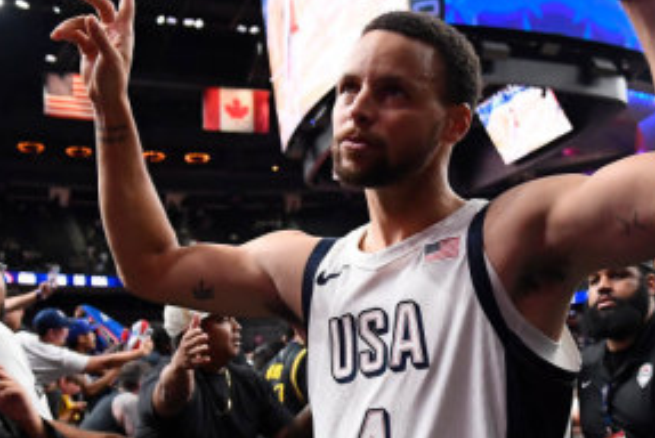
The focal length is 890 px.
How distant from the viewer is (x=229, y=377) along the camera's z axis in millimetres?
4130

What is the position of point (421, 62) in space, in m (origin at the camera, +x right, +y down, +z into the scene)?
(0.18, -0.30, 1.69)

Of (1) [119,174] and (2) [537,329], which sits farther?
(1) [119,174]

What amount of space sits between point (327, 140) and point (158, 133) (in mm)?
23228

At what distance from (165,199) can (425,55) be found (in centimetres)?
3238

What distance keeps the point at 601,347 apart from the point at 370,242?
2.26 metres

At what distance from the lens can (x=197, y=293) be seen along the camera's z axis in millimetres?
1927

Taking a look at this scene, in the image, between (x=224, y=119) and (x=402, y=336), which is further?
(x=224, y=119)

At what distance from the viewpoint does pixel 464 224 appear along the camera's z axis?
1612 millimetres

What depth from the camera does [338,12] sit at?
31.5 feet

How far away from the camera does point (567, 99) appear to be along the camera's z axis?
1021 cm

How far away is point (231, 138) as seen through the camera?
33.8 meters

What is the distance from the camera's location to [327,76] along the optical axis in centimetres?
983

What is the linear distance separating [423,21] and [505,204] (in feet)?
1.41

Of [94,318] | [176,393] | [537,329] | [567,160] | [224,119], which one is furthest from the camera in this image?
[224,119]

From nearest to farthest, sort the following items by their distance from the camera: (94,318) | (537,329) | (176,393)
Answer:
1. (537,329)
2. (176,393)
3. (94,318)

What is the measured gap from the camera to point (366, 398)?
1.57 m

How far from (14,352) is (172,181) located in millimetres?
29665

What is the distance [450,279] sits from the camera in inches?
60.6

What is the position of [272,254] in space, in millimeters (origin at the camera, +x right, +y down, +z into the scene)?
(-117, 78, 1946)

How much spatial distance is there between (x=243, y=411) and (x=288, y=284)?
2.39 meters

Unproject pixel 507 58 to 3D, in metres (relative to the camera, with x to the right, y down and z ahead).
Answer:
(1.86, -1.65, 9.02)

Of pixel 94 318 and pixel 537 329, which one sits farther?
pixel 94 318
